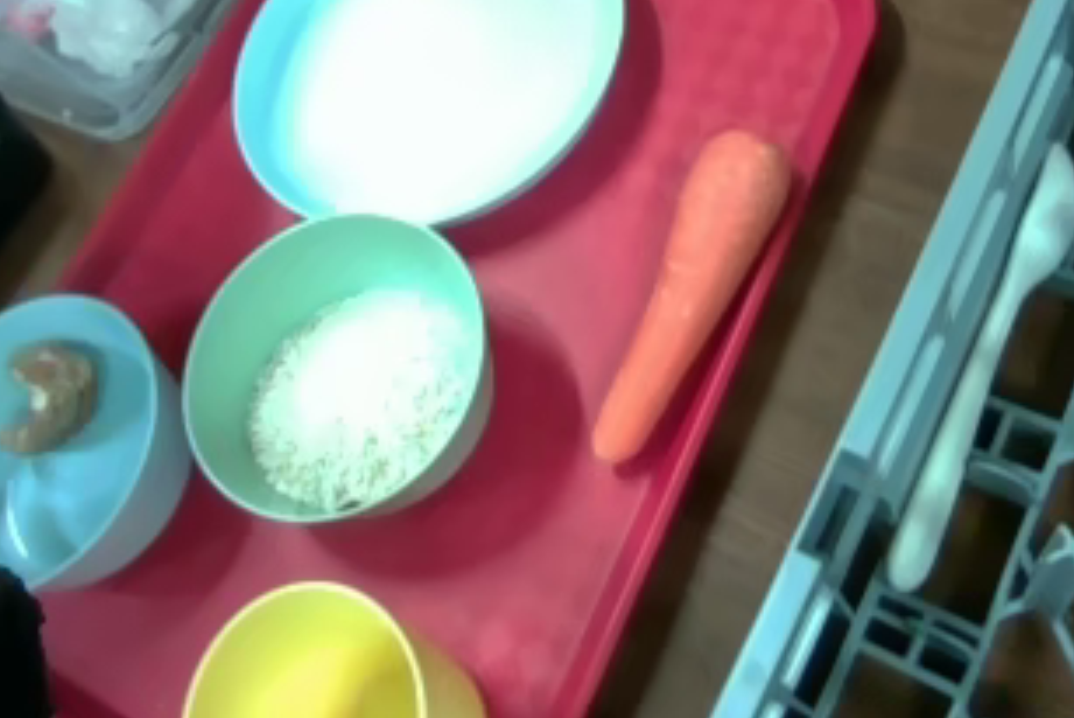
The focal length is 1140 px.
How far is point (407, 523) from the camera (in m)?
0.42
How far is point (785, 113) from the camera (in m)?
0.46
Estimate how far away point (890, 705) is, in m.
0.35
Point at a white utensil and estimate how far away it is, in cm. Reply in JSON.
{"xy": [1051, 215], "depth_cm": 37.0}
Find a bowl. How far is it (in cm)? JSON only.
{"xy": [64, 513], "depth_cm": 45.7}
